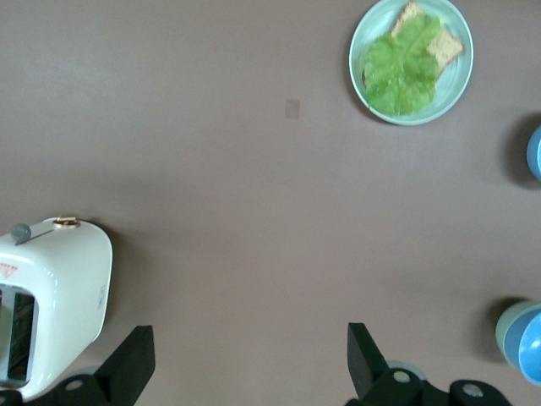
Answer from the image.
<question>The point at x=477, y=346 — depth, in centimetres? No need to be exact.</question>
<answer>63 centimetres</answer>
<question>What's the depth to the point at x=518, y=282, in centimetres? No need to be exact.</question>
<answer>60 centimetres</answer>
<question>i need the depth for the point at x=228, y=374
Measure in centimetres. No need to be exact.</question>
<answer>63 centimetres</answer>
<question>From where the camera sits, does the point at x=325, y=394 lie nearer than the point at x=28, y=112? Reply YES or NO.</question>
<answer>NO</answer>
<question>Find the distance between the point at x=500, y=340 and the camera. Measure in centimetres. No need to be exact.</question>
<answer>59 centimetres</answer>
